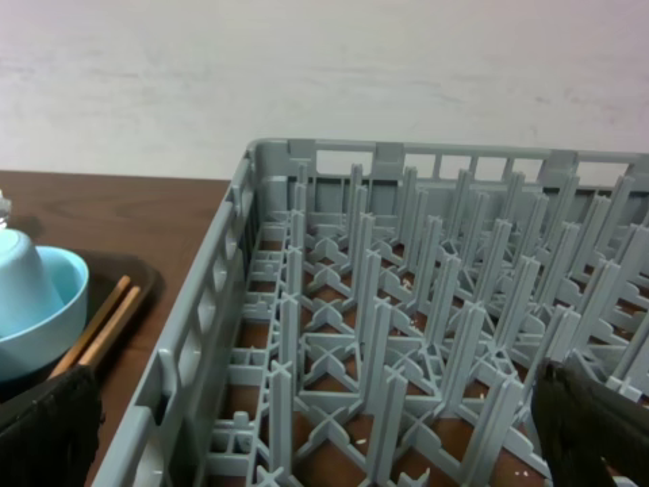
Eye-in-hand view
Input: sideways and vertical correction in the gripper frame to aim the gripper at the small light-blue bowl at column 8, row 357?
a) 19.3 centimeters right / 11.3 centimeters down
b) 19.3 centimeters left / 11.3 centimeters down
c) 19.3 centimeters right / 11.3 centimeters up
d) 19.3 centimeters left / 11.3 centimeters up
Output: b) 19.3 centimeters left / 11.3 centimeters down
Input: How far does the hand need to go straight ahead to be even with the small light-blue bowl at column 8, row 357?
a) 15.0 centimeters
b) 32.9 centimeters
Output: a) 15.0 centimeters
